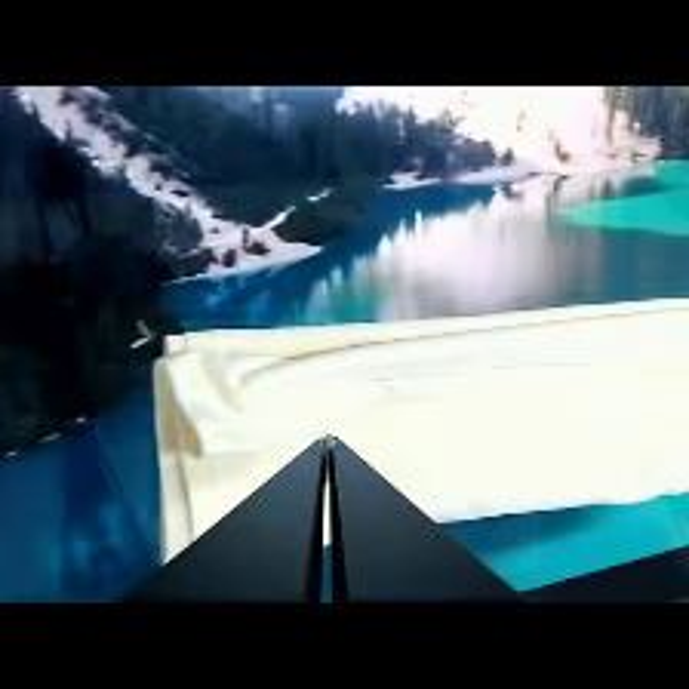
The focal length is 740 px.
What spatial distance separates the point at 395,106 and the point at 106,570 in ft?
0.91

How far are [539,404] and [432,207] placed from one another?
0.414 ft

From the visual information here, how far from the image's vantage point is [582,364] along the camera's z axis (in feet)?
1.37

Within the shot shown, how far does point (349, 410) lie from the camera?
385 mm

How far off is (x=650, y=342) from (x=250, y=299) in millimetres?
235

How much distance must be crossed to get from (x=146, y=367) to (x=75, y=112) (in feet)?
0.40

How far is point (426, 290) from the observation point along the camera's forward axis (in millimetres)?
394

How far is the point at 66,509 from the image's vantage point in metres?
0.36

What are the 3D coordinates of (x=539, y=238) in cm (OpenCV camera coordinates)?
(12.2, -6.6, 41.1)

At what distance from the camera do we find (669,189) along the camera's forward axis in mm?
429

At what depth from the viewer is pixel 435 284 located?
0.40m

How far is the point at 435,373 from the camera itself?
395 millimetres

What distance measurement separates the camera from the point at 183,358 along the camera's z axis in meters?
0.35

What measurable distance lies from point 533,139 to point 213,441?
233mm

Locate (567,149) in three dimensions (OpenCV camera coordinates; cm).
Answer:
(13.5, -11.4, 40.5)

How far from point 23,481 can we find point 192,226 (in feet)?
0.48

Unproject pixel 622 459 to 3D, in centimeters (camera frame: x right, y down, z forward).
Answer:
(17.7, 6.1, 43.4)

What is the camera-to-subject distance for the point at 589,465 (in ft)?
1.41
